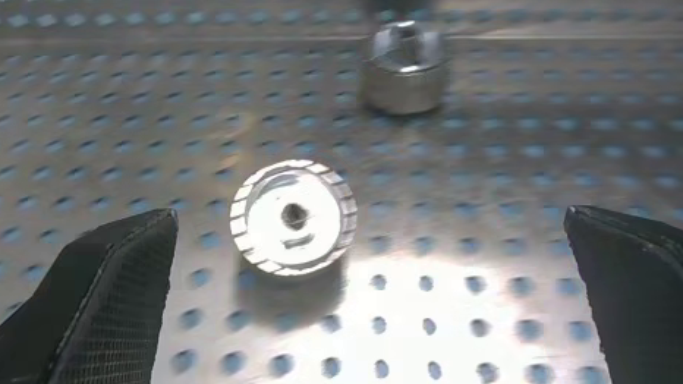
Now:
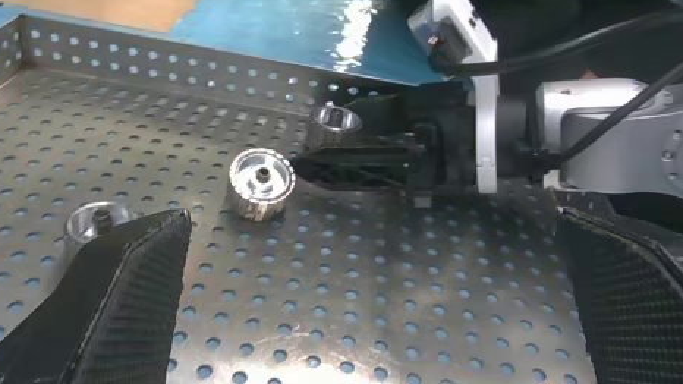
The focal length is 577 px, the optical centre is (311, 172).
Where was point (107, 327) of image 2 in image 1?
on the gripper
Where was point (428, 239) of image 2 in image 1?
hidden
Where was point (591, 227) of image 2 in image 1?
on the gripper
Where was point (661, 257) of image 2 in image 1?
on the gripper
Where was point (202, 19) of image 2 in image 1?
out of view
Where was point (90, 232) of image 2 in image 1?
out of view
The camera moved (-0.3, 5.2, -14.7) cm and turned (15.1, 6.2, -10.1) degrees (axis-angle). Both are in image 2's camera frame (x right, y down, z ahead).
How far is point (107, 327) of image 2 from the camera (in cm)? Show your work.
Same point in image 1: it moves with the camera, so can't triangulate
Depth by eye ≈ 6.9 cm
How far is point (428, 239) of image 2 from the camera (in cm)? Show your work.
Same point in image 1: hidden, so can't triangulate
Depth by eye ≈ 32.3 cm
